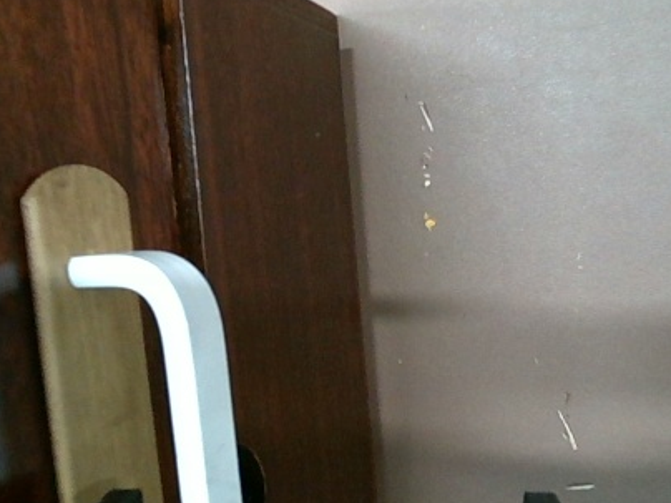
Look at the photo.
What's the z-distance of the bar near <208, 457> from the camera?
a: 8 centimetres
b: 14 centimetres
b: 14 centimetres
the depth at the spot at pixel <228, 459>?
a: 9 centimetres
b: 14 centimetres
b: 14 centimetres
quick q: the spot at pixel <527, 191> under 50 centimetres from the cam?
a: Yes
b: No
a: Yes
How much deeper does the spot at pixel <339, 409> sit in the image than the spot at pixel <132, 296>?
a: 5 centimetres
b: 10 centimetres
c: 7 centimetres
b: 10 centimetres
